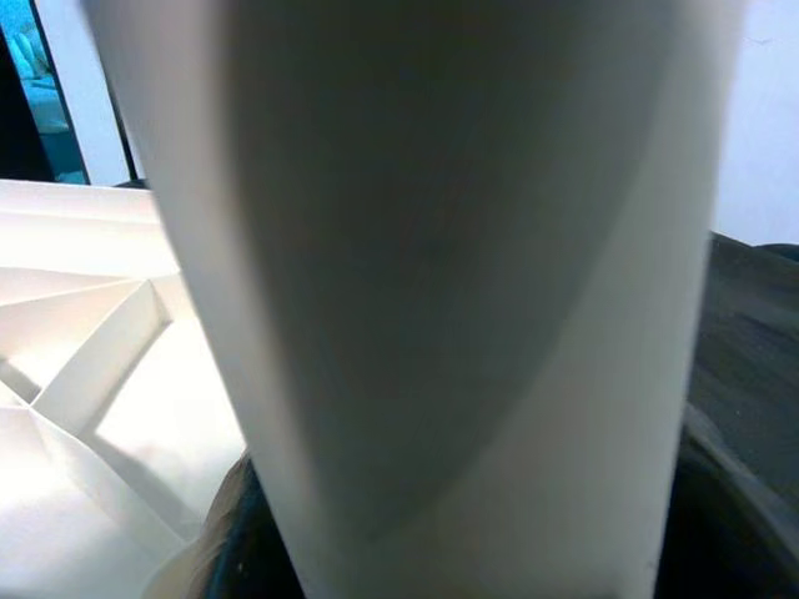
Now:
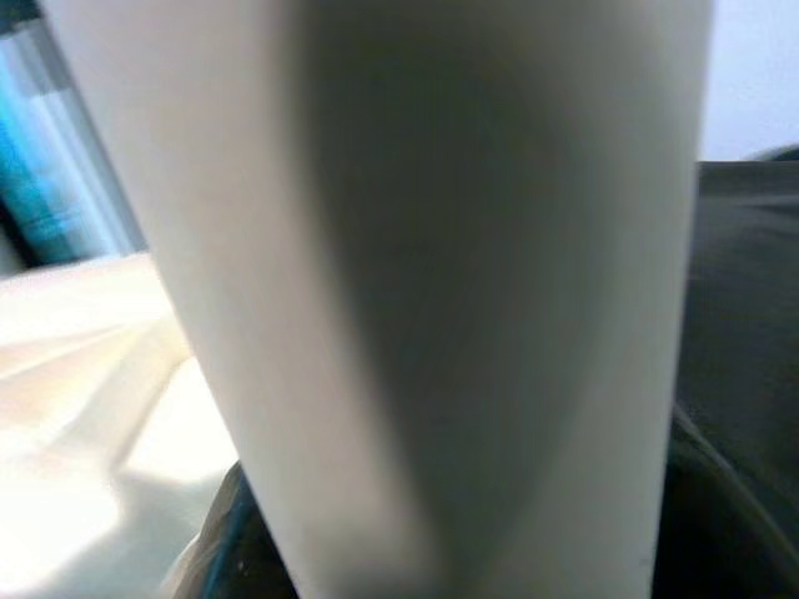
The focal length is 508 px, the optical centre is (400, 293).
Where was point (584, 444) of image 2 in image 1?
out of view
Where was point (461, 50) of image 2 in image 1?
out of view
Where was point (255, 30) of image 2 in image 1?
out of view
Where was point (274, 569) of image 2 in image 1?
on the gripper
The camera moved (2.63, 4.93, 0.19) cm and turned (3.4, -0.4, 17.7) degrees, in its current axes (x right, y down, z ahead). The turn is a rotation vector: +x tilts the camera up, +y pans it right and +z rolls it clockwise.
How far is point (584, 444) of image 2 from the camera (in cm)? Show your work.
Same point in image 1: out of view, so can't triangulate
Depth ≈ 4.6 cm
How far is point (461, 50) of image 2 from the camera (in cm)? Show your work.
Same point in image 1: out of view, so can't triangulate
Depth ≈ 3.6 cm
